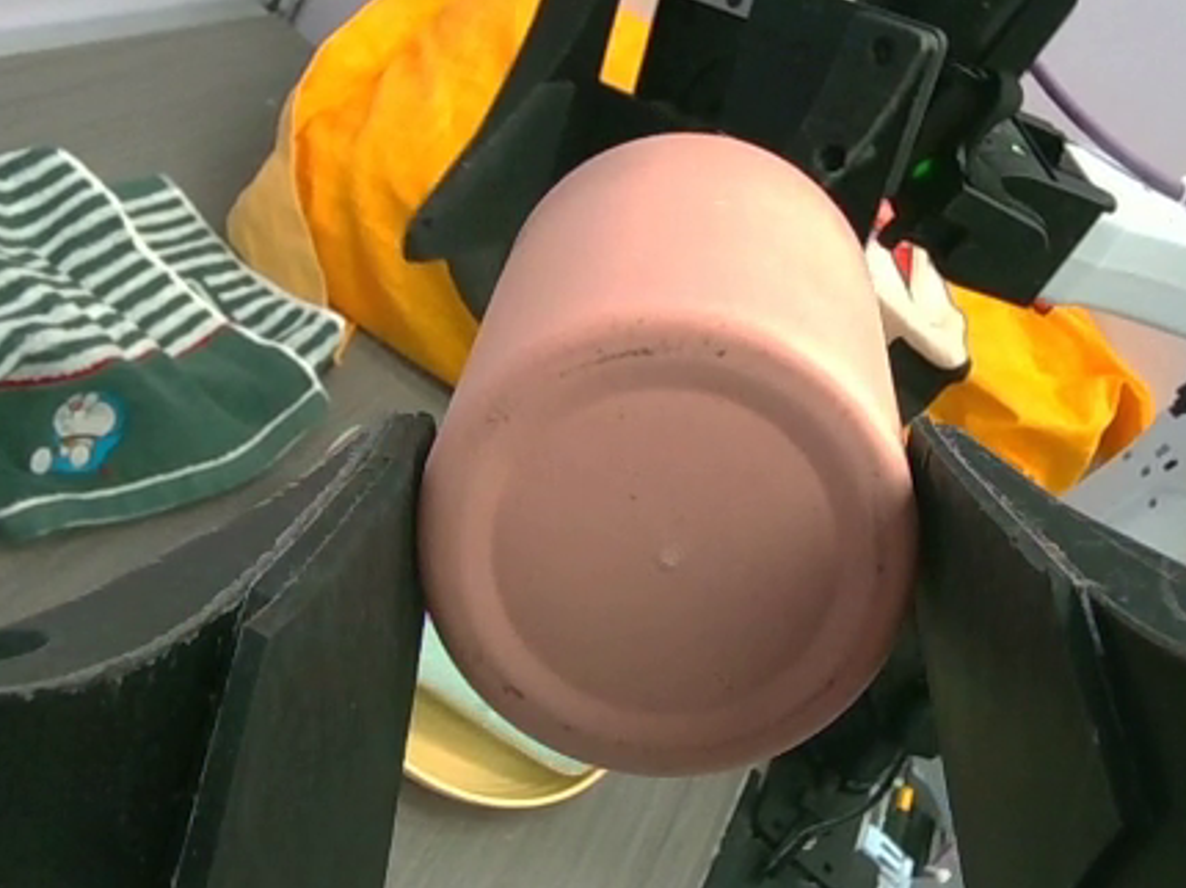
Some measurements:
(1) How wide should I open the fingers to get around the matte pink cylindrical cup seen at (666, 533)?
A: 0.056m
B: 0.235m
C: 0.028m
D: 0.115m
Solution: A: 0.056m
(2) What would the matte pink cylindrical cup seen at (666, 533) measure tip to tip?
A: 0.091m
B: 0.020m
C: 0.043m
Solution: A: 0.091m
